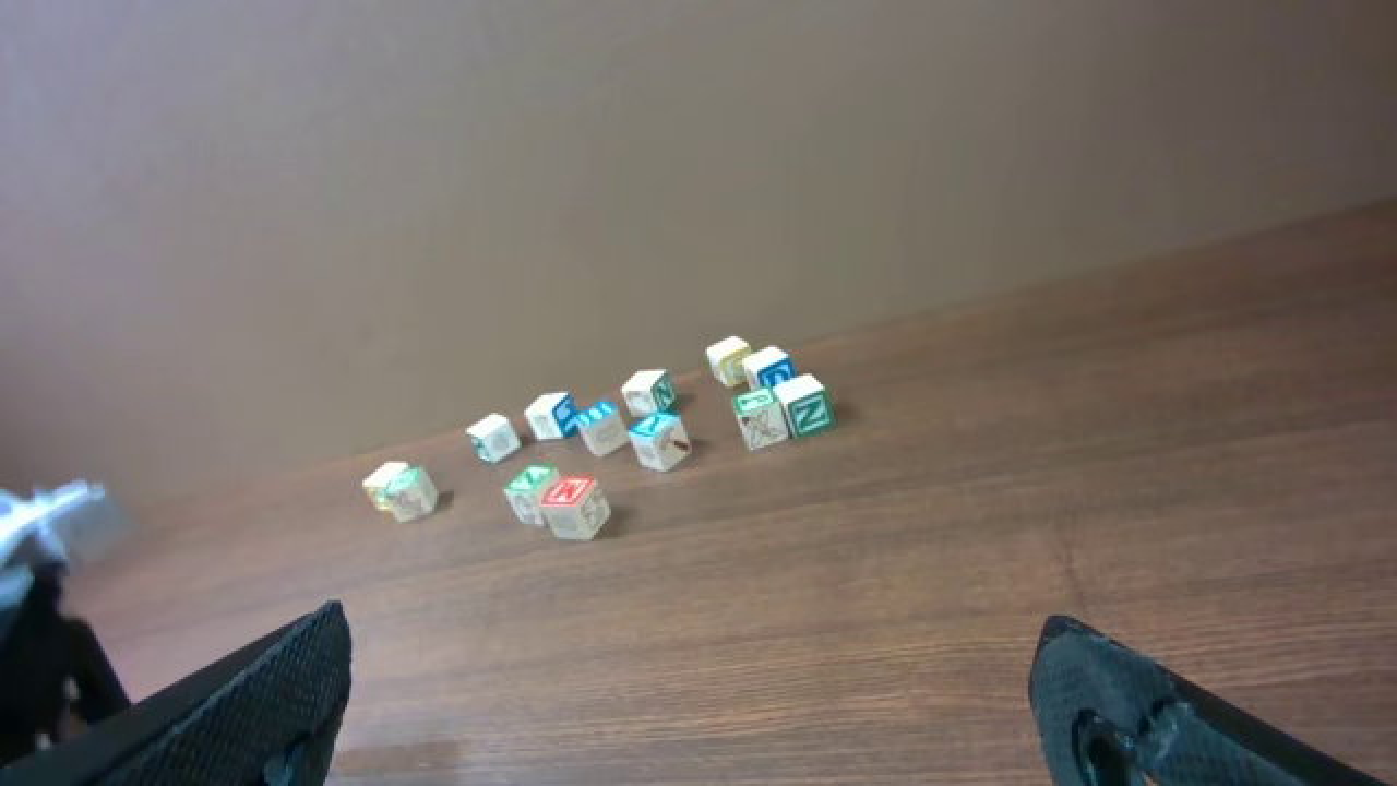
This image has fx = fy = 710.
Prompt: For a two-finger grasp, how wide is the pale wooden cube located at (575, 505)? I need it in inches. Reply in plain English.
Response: Side to side, the width of the pale wooden cube located at (575, 505) is about 1.6 in.

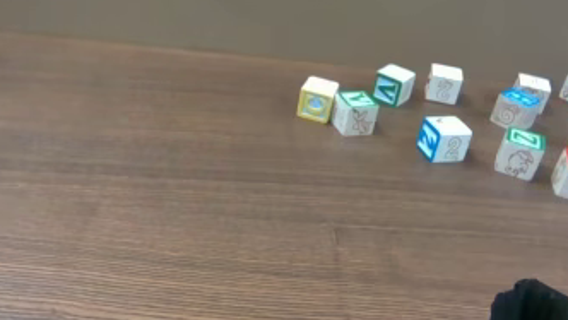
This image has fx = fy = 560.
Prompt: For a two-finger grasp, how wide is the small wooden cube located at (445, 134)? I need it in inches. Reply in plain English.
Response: Side to side, the width of the small wooden cube located at (445, 134) is about 1.6 in.

